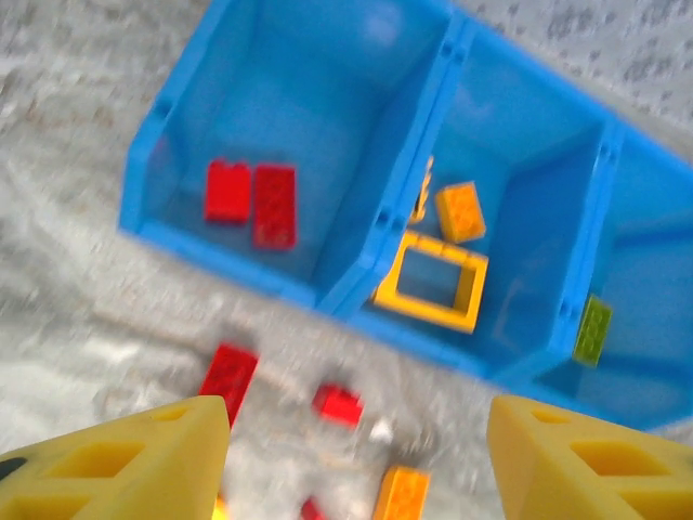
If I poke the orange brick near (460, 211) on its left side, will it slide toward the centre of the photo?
no

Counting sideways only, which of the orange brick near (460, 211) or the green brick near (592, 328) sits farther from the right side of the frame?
the orange brick

